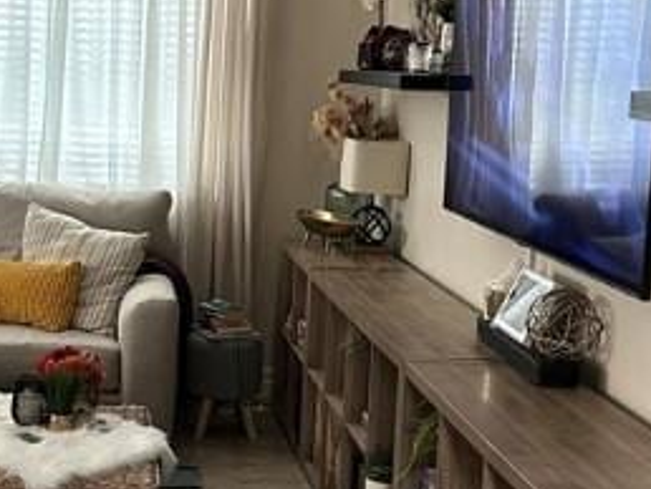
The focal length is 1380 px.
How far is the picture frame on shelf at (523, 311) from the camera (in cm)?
323.6
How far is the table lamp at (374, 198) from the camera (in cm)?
480.9
